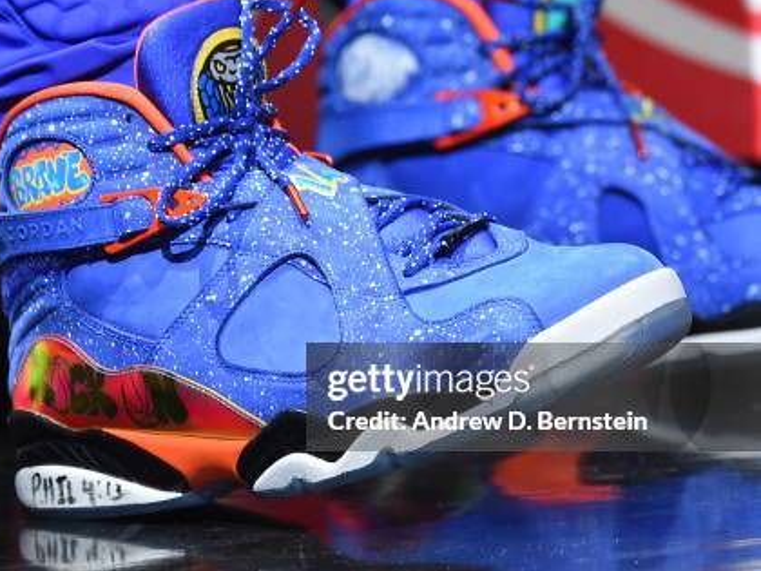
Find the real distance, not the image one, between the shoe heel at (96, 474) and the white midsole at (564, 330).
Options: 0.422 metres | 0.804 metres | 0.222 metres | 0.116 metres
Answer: 0.222 metres
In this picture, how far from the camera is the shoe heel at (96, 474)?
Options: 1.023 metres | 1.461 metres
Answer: 1.023 metres
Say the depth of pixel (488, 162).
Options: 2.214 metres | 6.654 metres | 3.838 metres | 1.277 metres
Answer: 1.277 metres
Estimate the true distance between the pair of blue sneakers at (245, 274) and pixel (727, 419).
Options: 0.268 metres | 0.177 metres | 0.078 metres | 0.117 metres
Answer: 0.268 metres
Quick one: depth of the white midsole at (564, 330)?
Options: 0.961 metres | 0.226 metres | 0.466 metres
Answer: 0.961 metres
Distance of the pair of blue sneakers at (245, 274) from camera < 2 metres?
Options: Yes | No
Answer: Yes
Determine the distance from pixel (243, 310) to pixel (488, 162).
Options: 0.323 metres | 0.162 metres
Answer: 0.323 metres
